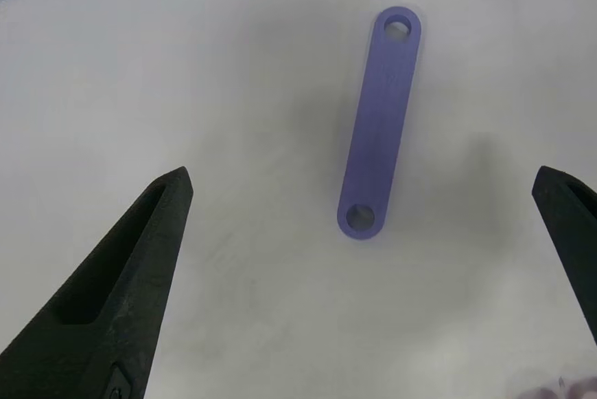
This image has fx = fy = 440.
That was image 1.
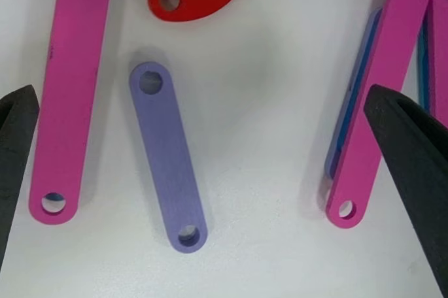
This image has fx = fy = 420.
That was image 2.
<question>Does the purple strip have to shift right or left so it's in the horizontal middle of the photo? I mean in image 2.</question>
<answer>right</answer>
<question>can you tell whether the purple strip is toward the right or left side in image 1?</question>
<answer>right</answer>
